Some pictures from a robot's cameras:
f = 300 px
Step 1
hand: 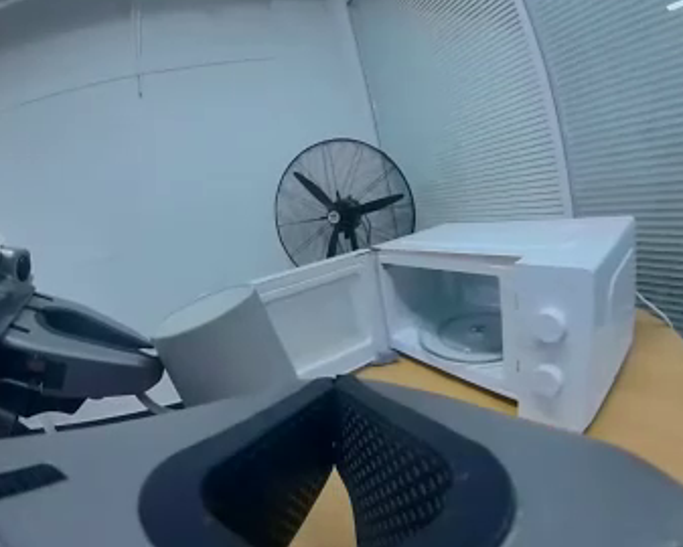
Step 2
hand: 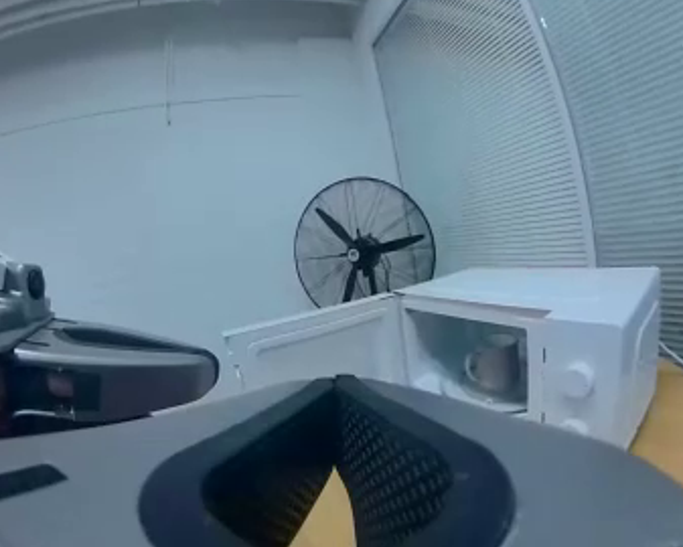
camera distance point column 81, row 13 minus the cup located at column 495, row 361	0.48 m.
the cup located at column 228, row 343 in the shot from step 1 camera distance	0.18 m.
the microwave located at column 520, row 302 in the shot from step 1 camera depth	0.36 m.
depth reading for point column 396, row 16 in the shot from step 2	1.34 m.
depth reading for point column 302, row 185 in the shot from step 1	1.51 m.
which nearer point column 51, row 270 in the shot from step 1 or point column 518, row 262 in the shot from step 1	Point column 518, row 262 in the shot from step 1.
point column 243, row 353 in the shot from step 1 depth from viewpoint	0.19 m.
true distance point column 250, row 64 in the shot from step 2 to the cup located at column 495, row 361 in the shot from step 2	2.08 m.
